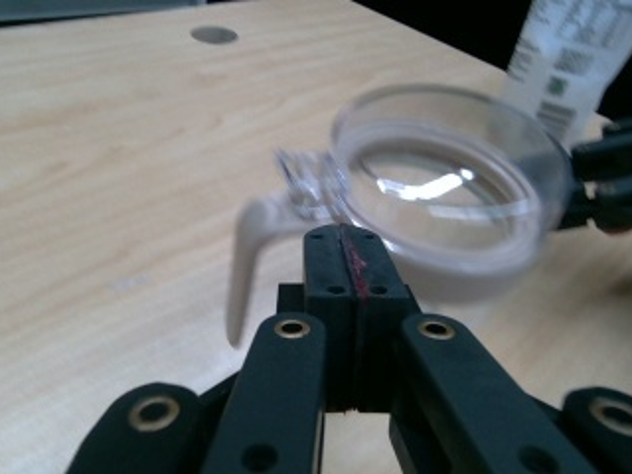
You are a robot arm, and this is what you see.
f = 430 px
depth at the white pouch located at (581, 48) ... 307 mm
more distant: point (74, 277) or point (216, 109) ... Point (216, 109)
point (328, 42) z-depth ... 481 mm
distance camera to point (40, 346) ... 181 mm
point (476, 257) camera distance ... 126 mm
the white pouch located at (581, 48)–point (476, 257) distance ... 267 mm
